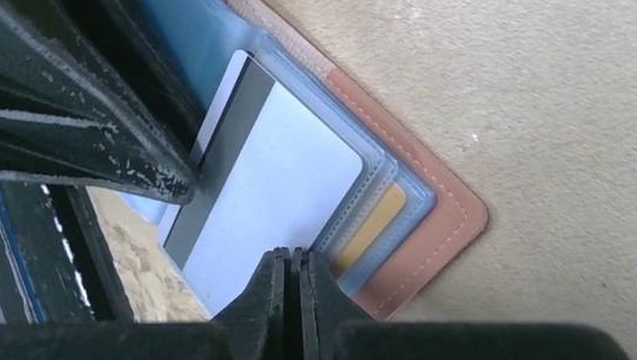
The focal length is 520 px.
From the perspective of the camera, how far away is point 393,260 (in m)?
0.148

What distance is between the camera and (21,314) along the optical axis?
318 mm

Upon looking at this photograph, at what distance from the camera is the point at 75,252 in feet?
0.888

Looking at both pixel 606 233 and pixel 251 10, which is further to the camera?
pixel 251 10

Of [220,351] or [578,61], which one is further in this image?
[578,61]

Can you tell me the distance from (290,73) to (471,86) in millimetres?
52

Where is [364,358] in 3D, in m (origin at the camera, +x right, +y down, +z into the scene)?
(0.003, 0.012, 0.035)

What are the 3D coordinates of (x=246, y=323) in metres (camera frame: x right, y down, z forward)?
(-0.012, 0.024, 0.088)

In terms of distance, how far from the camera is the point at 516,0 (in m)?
0.115

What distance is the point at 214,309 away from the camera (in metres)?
0.182

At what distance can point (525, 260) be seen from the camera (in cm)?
12.9

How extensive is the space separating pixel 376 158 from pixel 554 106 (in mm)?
46

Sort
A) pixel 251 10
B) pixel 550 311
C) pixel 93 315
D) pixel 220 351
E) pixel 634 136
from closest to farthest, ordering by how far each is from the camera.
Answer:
pixel 220 351 → pixel 634 136 → pixel 550 311 → pixel 251 10 → pixel 93 315

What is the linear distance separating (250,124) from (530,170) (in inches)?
3.13

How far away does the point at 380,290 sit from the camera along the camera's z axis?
0.153m

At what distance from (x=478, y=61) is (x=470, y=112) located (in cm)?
1.3

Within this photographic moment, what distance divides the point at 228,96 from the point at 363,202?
53mm

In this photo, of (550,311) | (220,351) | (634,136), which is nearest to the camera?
(220,351)

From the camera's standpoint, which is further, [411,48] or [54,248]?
[54,248]

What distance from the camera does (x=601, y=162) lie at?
11.4cm

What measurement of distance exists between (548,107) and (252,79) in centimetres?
8.1

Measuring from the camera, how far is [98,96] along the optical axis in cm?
13.7

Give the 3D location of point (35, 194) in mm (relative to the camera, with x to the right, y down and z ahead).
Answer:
(-157, 8, 279)
